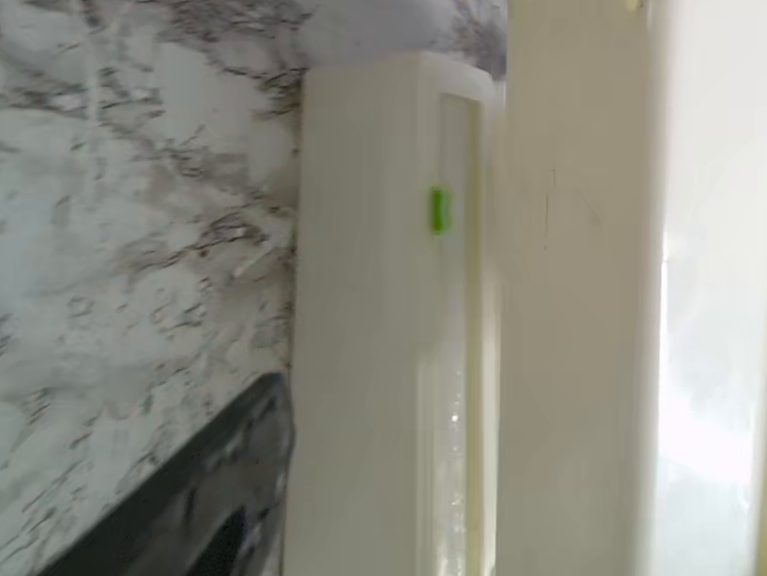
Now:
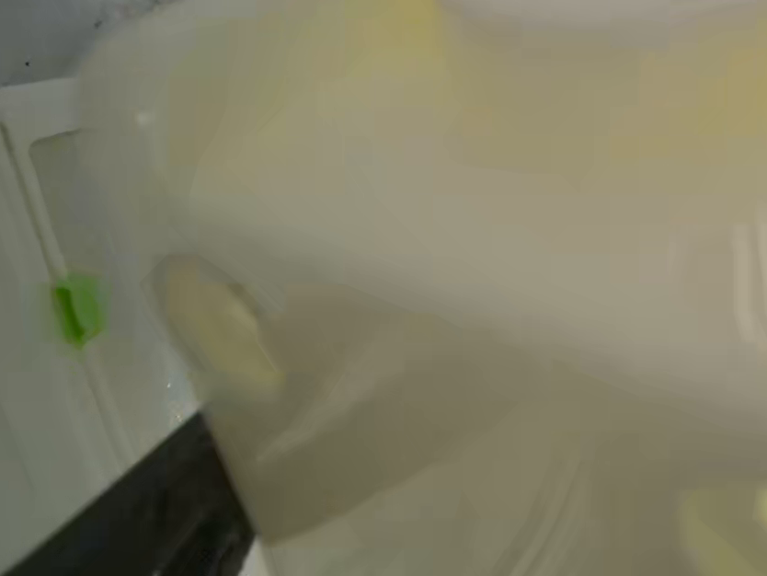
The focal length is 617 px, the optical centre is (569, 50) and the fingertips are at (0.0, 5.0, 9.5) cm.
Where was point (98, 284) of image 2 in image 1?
[454, 196]
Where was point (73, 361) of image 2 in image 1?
[433, 247]
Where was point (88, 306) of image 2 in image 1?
[447, 210]
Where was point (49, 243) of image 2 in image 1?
[437, 160]
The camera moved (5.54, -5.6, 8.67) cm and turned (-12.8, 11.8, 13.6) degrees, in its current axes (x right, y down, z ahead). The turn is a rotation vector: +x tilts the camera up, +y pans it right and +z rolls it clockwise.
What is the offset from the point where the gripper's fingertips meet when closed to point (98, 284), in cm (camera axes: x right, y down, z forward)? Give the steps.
Same point in image 1: (454, 196)
Lens distortion: small
With the camera's turn undone = (454, 196) rotated by (12.8, -11.8, -13.6) degrees = (345, 99)
Parallax in x = 345 - 98 = 247 px
Pixels from centre = 345 - 569 = -224 px
Depth = (focal length · move right - pixels from centre · move ahead) / parallax = (617 · 5.54 - (-224) · 8.67) / 247 = (3418.18 - (-1942.08)) / 247 = 5360.26 / 247 = 21.7 cm
Right of the camera ≈ -16.6 cm
Down from the camera ≈ 7.7 cm
Offset = (right, down, depth) - fingertips = (-16.6, 7.7, 21.7) - (0.0, 5.0, 9.5) = (-16.6, 2.7, 12.2) cm
Would the fingertips close on that exact spot? no
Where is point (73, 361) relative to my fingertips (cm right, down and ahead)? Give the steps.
Same point in image 1: (433, 247)
Lens distortion: small
With the camera's turn undone = (433, 247) rotated by (12.8, -11.8, -13.6) degrees = (339, 152)
Parallax in x = 339 - 73 = 266 px
Pixels from centre = 339 - 569 = -230 px
Depth = (focal length · move right - pixels from centre · move ahead) / parallax = (617 · 5.54 - (-230) · 8.67) / 266 = (3418.18 - (-1994.1)) / 266 = 5412.28 / 266 = 20.3 cm
Right of the camera ≈ -16.4 cm
Down from the camera ≈ 9.6 cm
Offset = (right, down, depth) - fingertips = (-16.4, 9.6, 20.3) - (0.0, 5.0, 9.5) = (-16.4, 4.6, 10.8) cm
Would the fingertips close on that exact spot? no
